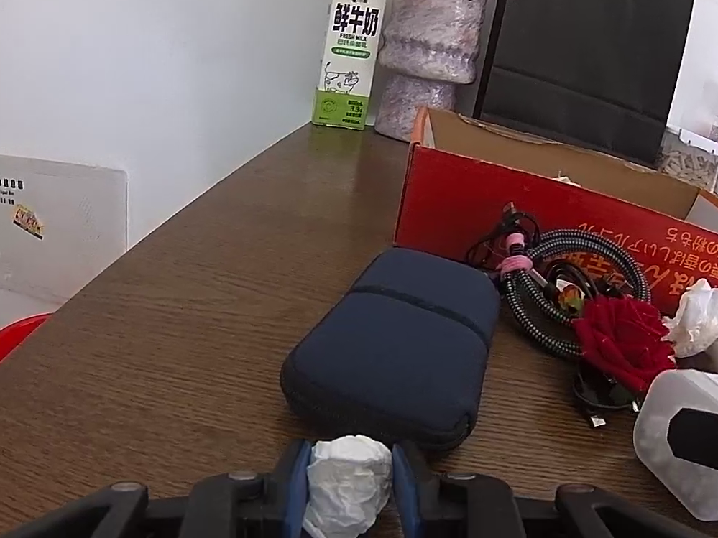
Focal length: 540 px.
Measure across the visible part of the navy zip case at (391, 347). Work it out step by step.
True span ≈ 7.0 cm
Endpoints: (310, 331), (485, 367)
Span in pixels = √((485 − 310)² + (367 − 331)²) = 179 px
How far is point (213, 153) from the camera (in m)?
0.85
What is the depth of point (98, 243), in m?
0.96
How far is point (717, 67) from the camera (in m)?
0.63
